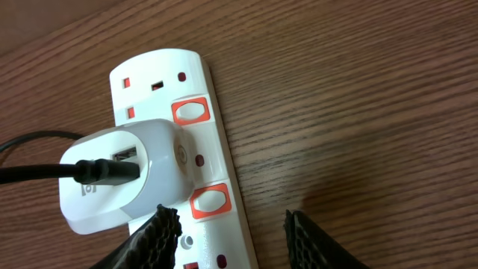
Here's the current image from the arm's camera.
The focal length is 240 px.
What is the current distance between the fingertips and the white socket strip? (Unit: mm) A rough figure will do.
103 mm from the fingertips.
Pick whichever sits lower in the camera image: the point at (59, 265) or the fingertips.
The point at (59, 265) is lower in the camera image.
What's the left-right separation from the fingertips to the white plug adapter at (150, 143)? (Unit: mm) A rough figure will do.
My estimate is 40 mm to the left.
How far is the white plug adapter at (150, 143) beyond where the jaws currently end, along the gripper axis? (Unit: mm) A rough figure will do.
About 28 mm along the axis.
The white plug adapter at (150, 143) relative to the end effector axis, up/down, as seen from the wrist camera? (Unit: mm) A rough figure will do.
21 mm up relative to the gripper axis.
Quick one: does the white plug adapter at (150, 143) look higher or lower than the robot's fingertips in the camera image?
The white plug adapter at (150, 143) is higher in the camera image.
